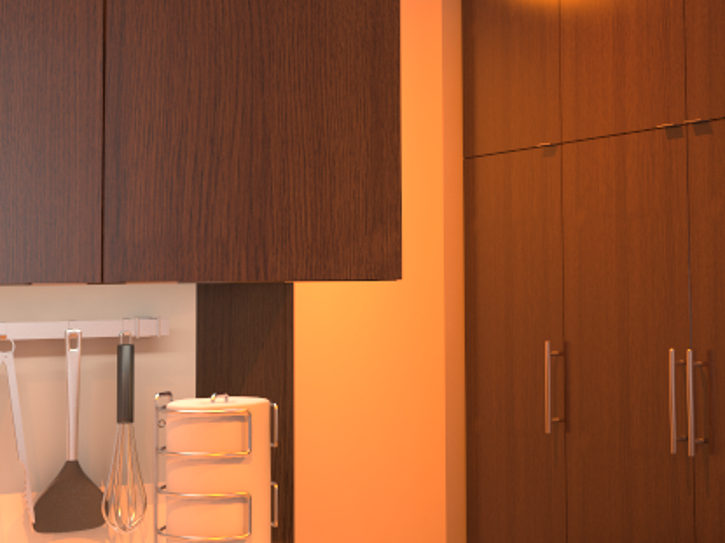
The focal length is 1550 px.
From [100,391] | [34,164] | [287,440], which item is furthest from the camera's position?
[287,440]

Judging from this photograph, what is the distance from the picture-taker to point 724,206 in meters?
3.62

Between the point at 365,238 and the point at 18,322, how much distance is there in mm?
526

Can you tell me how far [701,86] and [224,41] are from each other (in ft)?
5.98

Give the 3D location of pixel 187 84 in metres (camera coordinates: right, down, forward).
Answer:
(-0.24, -0.26, 2.16)

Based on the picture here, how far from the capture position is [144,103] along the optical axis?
2139 mm

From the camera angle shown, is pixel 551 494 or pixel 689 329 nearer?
pixel 689 329

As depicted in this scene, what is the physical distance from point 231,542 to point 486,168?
2.69 meters

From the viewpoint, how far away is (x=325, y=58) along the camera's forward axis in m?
2.25

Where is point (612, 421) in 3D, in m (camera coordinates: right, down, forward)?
(0.66, 0.40, 4.07)

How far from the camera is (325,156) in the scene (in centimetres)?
225

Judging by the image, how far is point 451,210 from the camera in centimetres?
484

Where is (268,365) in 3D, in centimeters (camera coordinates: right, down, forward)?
(-16, 16, 267)

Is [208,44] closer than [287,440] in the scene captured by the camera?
Yes

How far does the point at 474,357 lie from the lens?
4773 mm

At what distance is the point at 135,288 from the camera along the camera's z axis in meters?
2.45

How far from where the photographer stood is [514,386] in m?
4.55

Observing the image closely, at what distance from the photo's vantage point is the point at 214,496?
2140 mm

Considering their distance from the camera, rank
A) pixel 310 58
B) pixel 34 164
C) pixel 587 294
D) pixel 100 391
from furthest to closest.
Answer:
pixel 587 294 > pixel 100 391 > pixel 310 58 > pixel 34 164

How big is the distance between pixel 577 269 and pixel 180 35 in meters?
2.25

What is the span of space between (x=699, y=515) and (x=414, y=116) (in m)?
1.81

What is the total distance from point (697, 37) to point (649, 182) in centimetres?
41

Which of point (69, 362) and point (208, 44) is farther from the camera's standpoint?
point (69, 362)
